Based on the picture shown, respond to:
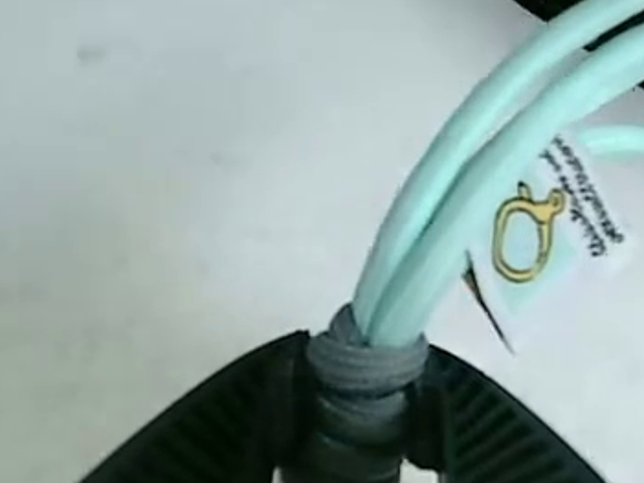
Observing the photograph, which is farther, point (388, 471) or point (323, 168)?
point (323, 168)

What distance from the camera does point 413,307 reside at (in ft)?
0.420

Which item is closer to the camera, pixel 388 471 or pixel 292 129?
pixel 388 471

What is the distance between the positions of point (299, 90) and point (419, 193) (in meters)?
0.328

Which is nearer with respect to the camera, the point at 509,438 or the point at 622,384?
the point at 509,438

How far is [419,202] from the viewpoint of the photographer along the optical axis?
12.6cm

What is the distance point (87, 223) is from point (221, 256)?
0.208ft

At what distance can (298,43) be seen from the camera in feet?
1.510

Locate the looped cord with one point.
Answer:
[430, 215]

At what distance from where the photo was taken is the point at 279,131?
0.432 m

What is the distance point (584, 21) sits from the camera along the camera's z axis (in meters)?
0.126

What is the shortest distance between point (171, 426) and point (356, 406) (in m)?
0.031

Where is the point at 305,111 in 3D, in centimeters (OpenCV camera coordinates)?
(-0.9, -6.9, 43.9)

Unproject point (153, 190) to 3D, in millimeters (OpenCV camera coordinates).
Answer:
(-81, -25, 408)

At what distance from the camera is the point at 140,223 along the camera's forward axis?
0.399 meters

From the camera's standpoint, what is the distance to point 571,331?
1.297 feet

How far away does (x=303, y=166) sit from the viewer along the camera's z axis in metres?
0.424

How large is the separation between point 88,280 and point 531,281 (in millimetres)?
279
